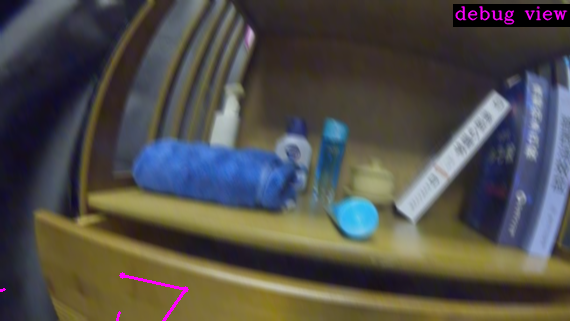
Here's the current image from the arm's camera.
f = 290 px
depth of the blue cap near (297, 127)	18.8 inches
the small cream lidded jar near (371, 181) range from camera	16.1 inches
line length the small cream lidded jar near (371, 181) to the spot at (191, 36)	13.9 inches
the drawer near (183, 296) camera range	5.5 inches
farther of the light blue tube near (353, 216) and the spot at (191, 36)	the spot at (191, 36)
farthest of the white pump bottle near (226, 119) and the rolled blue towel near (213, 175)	the white pump bottle
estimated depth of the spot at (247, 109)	22.5 inches
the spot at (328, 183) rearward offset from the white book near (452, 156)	4.5 inches
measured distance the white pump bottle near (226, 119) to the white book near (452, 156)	13.6 inches
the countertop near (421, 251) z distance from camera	7.7 inches
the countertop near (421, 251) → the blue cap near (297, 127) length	12.9 inches
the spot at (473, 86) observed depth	19.2 inches
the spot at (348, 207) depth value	8.1 inches
